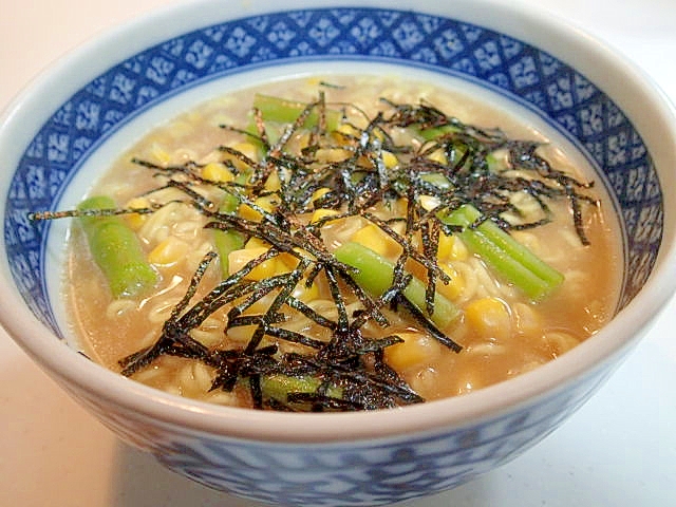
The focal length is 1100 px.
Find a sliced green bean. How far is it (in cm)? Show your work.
Location: (383, 280)
Edges: (337, 248), (454, 318)
Apparent span = √((454 − 337)² + (318 − 248)²) = 136 px
Physical span ≈ 3.1 cm
Depth = focal length × physical span / apparent span = 1100 × 3.1 / 136 = 25.1 cm
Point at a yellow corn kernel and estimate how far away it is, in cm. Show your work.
Location: (259, 269)
Edges: (228, 258), (288, 269)
Apparent span = √((288 − 228)² + (269 − 258)²) = 61 px
Physical span ≈ 1.4 cm
Depth = focal length × physical span / apparent span = 1100 × 1.4 / 61 = 25.2 cm
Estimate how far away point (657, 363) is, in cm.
27.2
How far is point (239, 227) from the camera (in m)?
0.269
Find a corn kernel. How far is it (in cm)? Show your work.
Location: (411, 351)
Edges: (385, 358), (437, 343)
Apparent span = √((437 − 385)² + (358 − 343)²) = 54 px
Physical span ≈ 1.2 cm
Depth = focal length × physical span / apparent span = 1100 × 1.2 / 54 = 24.4 cm
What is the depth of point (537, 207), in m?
0.281
